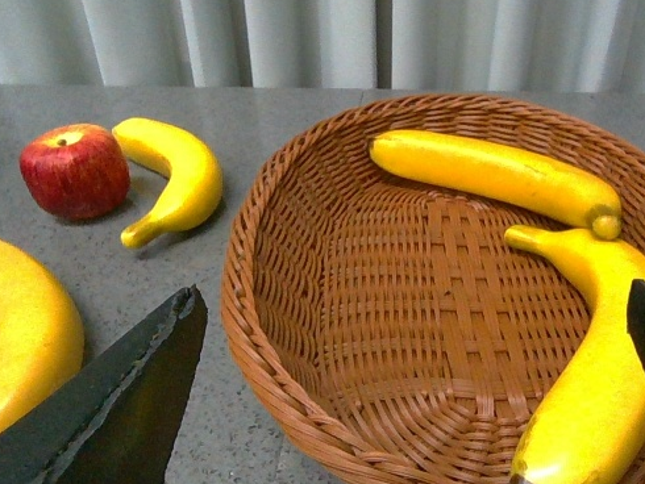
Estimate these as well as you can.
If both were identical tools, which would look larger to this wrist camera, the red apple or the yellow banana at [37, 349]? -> The yellow banana.
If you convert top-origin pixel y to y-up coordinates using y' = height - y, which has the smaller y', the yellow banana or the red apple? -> The yellow banana.
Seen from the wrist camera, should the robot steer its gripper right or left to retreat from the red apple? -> Right.
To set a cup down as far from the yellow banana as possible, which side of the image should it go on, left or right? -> Right.
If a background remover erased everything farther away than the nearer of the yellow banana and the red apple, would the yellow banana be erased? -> No.
